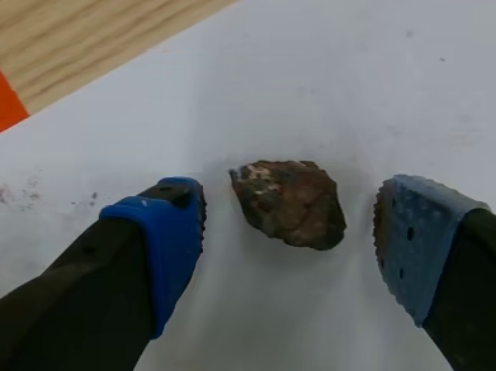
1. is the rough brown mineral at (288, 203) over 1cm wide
yes
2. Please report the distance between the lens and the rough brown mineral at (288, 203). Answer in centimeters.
10.3cm
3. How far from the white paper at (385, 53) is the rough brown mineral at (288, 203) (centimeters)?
4.3cm
